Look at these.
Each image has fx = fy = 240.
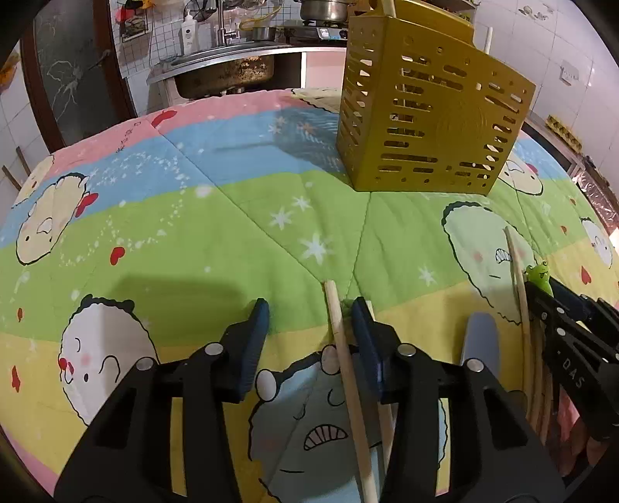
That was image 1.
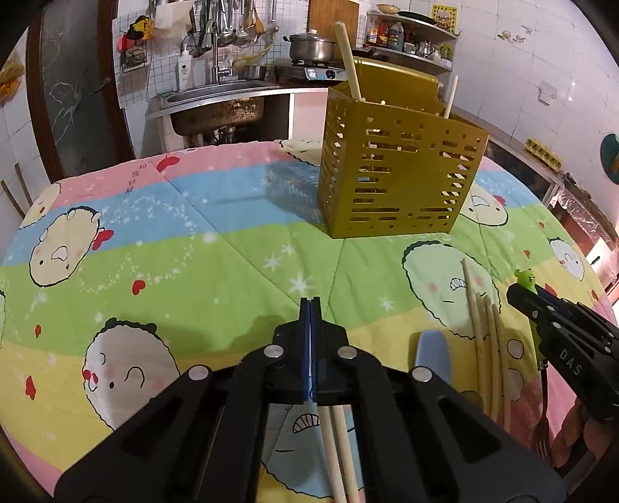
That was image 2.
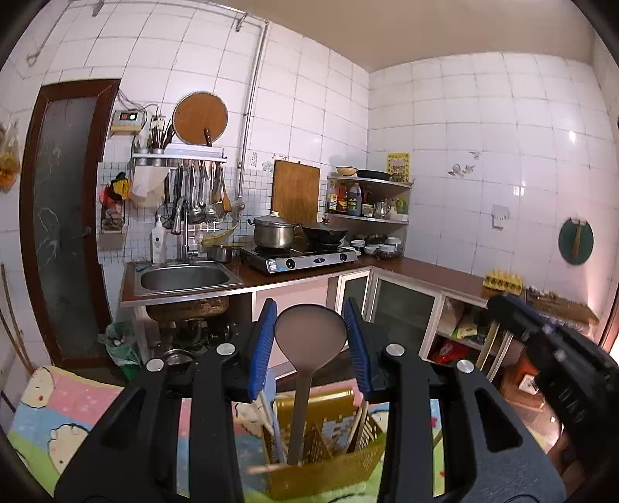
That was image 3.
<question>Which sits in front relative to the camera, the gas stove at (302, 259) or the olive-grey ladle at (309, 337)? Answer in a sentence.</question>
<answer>It looks like the olive-grey ladle is nearer.</answer>
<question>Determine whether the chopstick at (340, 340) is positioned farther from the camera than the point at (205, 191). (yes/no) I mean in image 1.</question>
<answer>No.</answer>
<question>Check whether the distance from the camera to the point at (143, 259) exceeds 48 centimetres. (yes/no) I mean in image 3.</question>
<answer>Yes.</answer>
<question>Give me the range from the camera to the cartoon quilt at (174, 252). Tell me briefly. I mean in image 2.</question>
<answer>19.5 centimetres or so.</answer>
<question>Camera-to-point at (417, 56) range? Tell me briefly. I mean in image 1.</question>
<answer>9.4 centimetres from the camera.</answer>
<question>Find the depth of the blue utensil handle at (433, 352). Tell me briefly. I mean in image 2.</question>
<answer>Maybe 14.2 centimetres.</answer>
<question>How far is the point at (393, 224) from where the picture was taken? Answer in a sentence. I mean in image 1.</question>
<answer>That's 15.5 centimetres.</answer>
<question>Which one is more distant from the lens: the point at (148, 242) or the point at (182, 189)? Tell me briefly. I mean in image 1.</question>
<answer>Looks like the point at (182, 189).</answer>
